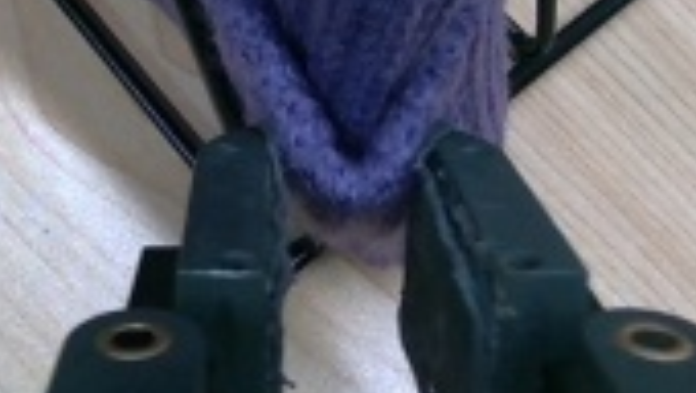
The 3D distance between pixel (550, 272) and pixel (636, 96) comes to 0.11 meters.
Pixel (264, 190) lies at roughly 0.08 meters from the camera.
Pixel (636, 96) lies at roughly 0.17 meters from the camera.
